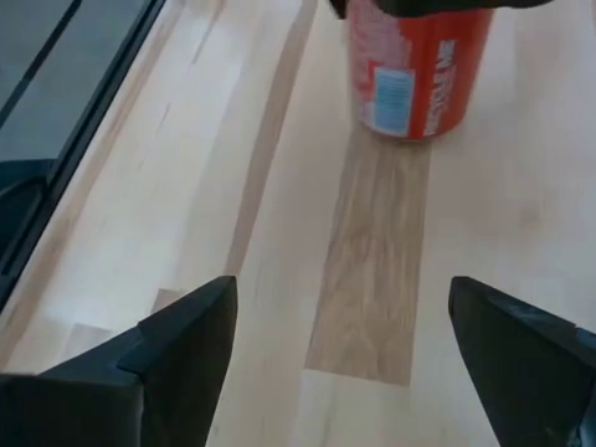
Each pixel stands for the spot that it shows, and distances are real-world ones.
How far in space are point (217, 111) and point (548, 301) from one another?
0.728 feet

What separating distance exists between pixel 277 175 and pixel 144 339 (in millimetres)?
174

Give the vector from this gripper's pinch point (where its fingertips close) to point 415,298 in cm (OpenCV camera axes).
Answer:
(4.2, 1.5, 7.5)

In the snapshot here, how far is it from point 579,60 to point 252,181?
0.199 m

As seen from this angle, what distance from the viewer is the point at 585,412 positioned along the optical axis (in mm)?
60

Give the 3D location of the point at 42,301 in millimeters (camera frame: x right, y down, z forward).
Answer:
(-148, 45, 232)

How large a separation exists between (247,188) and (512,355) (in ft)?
0.592

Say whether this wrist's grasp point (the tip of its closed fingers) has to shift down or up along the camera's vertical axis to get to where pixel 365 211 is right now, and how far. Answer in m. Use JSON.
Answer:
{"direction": "up", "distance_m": 0.025}

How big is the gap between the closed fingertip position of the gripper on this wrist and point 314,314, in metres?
0.086

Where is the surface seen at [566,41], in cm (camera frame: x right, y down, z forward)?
(15.8, -10.7, 23.3)

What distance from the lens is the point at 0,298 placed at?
23.6cm

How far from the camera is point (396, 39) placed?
163mm

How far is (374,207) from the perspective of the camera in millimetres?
210

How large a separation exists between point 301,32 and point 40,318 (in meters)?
0.253

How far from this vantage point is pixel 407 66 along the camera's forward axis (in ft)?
0.563

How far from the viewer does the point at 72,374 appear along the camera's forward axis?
0.057m

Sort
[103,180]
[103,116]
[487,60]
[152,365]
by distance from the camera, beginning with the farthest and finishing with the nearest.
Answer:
[103,116] > [103,180] > [487,60] > [152,365]

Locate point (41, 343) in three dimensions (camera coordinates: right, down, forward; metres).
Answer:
(-0.140, 0.065, 0.219)

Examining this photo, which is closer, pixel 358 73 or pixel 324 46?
pixel 358 73

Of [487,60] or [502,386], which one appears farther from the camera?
[487,60]

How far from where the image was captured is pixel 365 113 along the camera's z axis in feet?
0.689

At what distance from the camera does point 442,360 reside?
6.62 inches

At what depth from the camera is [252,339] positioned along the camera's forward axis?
192 mm

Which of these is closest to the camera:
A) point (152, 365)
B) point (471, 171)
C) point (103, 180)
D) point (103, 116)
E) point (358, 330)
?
point (152, 365)

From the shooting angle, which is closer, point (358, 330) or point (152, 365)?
point (152, 365)

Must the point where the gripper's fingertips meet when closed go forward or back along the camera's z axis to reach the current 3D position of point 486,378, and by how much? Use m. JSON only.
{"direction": "back", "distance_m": 0.022}

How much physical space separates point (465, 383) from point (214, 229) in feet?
0.483
